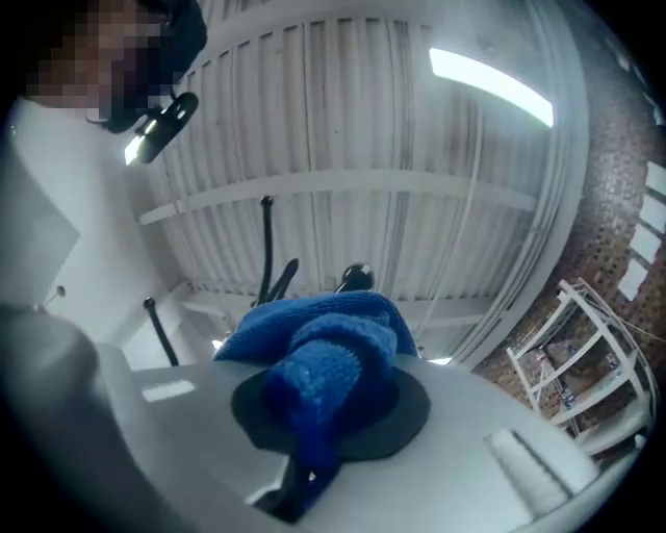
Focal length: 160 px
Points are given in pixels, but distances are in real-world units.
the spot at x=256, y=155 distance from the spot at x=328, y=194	0.83 m
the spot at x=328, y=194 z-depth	1.46 m
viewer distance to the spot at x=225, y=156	1.26 m
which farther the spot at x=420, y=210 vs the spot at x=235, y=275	The spot at x=235, y=275
